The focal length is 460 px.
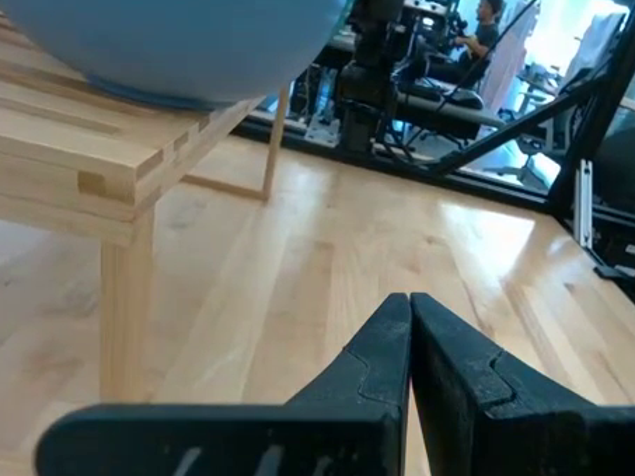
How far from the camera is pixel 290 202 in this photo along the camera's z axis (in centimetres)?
54.4

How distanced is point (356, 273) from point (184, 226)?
169 millimetres

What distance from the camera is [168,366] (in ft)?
0.95

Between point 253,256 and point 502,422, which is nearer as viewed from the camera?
point 502,422

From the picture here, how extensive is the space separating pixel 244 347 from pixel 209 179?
269mm

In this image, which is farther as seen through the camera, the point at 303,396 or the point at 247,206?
the point at 247,206

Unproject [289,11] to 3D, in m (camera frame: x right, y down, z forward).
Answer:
(-0.010, -0.080, 0.163)

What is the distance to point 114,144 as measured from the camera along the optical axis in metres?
0.14

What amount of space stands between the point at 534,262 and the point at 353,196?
0.25 metres

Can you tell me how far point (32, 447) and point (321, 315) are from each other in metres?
0.20

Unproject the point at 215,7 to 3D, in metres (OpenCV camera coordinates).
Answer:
(-0.032, -0.074, 0.150)

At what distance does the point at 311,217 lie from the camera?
1.710 ft

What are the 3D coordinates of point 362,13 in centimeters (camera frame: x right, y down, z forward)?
(5.3, -26.1, 52.4)

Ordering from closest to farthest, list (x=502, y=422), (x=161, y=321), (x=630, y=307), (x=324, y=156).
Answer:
(x=502, y=422)
(x=161, y=321)
(x=630, y=307)
(x=324, y=156)

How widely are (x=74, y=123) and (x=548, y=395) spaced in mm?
149

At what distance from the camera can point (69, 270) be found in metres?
0.35

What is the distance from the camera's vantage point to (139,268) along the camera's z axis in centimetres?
15.9

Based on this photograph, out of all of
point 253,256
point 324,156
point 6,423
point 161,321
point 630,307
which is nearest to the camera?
point 6,423

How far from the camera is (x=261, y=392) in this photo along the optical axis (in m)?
0.28

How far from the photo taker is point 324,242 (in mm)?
473

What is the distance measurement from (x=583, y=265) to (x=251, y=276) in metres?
0.45

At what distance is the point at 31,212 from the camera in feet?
0.45

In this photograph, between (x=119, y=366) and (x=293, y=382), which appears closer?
(x=119, y=366)
